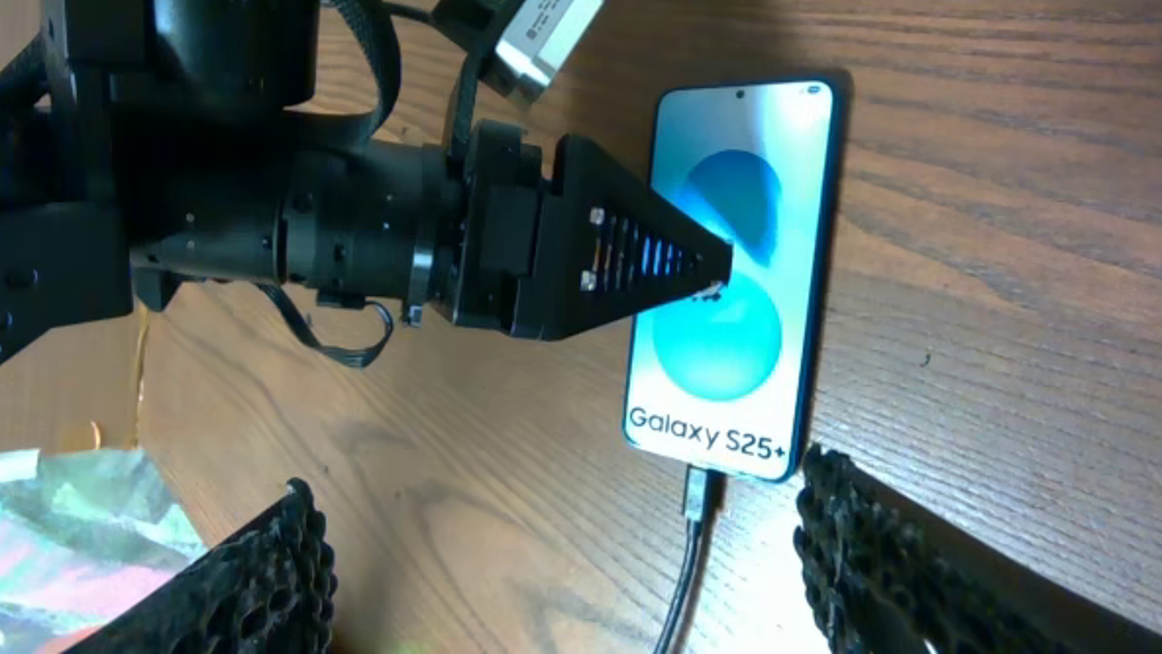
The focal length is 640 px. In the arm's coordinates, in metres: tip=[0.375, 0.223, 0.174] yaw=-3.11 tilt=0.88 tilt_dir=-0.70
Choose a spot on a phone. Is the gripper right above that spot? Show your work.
Phone: pixel (750, 136)
Going straight down, the gripper lands at: (882, 439)
Offset right in the picture ≈ -0.037 m
Offset up in the picture ≈ 0.117 m
Picture right, in the arm's axes = (cos(yaw), sin(yaw)) = (cos(-3.11), sin(-3.11)) = (-1.000, -0.032)
Picture up, in the arm's axes = (-sin(yaw), cos(yaw)) = (0.032, -1.000)
Move = offset right · picture right + offset up · picture up = -0.037 · (-1.000, -0.032) + 0.117 · (0.032, -1.000) = (0.041, -0.116) m
Target = tip + move = (0.375, 0.223) + (0.041, -0.116) = (0.416, 0.107) m
Distance to move = √(0.041² + (-0.116)²) = 0.123 m
Lined up (within 0.02 m)? 0.123 ≥ 0.02, so no
